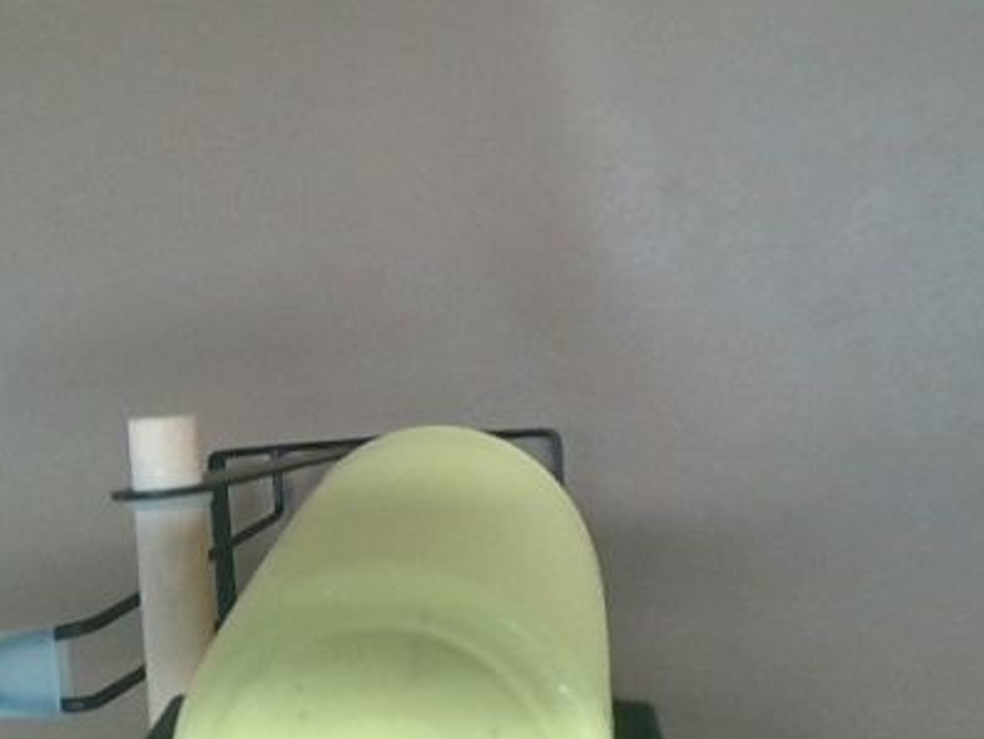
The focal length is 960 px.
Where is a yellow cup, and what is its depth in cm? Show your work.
Location: (395, 737)
Opposite edges: (184, 706), (610, 706)
Size in pixels = 610 − 184 = 426 px
Actual size ≈ 5.6 cm
Distance = focal length × actual size / size in pixels = 960 × 5.6 / 426 = 12.6 cm
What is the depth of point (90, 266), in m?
0.380
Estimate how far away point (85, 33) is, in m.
0.380
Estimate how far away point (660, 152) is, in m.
0.343
